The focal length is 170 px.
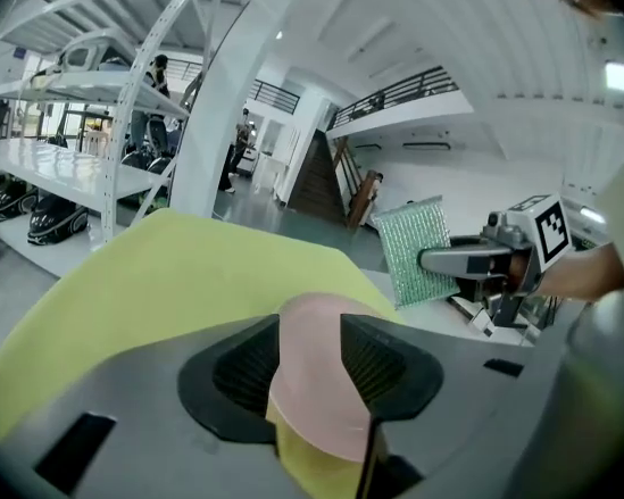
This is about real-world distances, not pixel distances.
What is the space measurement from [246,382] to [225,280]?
24.8 cm

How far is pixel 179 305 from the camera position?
0.650 ft

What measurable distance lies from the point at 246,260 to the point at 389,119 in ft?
13.819

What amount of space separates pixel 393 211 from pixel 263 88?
22.983 ft

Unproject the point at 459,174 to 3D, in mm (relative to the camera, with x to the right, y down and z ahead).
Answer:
(2941, -1421, 2579)

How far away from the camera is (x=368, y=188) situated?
335.2cm

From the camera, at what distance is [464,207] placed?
2.525m

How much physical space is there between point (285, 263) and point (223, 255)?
146mm

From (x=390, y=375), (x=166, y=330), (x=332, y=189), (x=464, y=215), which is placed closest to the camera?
(x=390, y=375)

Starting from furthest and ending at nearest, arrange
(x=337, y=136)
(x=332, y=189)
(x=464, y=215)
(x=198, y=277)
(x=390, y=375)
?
1. (x=337, y=136)
2. (x=332, y=189)
3. (x=464, y=215)
4. (x=198, y=277)
5. (x=390, y=375)

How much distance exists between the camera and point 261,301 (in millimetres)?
277

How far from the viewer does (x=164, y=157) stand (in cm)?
83.5

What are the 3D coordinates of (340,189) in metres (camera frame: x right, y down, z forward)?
(0.800, -1.675, 4.546)

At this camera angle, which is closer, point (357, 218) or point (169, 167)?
point (169, 167)

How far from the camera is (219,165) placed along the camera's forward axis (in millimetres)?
871

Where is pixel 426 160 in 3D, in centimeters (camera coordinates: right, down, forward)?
(265.4, -198.5, 319.7)

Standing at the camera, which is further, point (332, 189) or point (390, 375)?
point (332, 189)

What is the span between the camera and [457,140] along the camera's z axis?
2399 millimetres

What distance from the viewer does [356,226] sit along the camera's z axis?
3795 millimetres

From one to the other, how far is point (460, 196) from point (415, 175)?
121.1 cm

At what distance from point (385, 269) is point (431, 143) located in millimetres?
3014

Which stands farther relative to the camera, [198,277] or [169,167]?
[169,167]

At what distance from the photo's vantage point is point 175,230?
0.330 m
